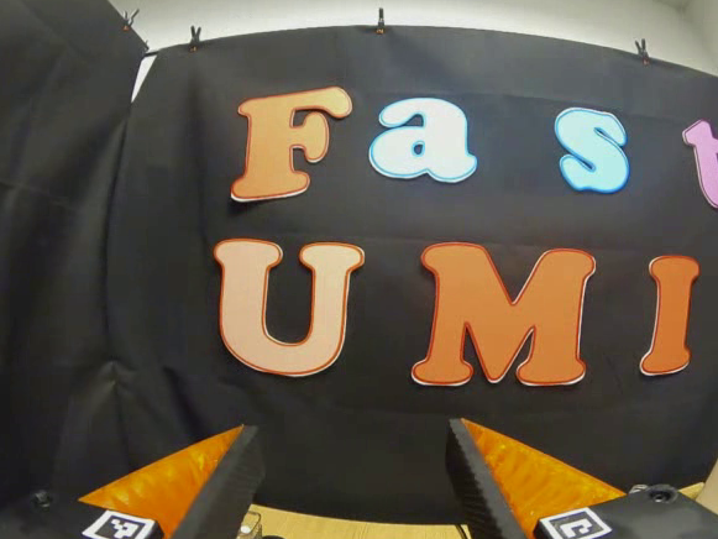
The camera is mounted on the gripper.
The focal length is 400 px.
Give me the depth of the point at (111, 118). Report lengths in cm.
Roughly 85.6 centimeters.

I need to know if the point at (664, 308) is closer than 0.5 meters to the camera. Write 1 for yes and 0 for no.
0

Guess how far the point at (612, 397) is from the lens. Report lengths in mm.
Roughly 724 millimeters.

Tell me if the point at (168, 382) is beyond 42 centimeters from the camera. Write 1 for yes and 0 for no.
1

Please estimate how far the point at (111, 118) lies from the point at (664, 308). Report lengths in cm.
Roughly 152.4 centimeters.

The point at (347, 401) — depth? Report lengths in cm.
Roughly 78.6 centimeters.

